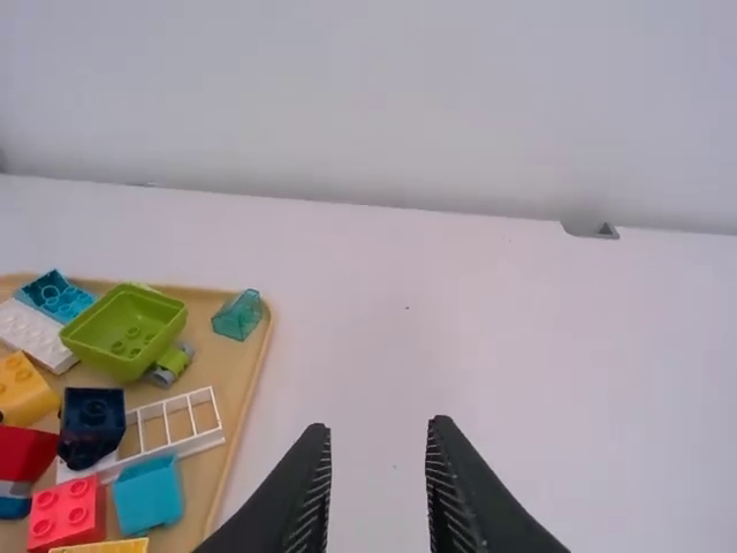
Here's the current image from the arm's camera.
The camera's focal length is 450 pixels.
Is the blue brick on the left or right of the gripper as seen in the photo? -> left
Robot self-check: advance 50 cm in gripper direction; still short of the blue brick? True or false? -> False
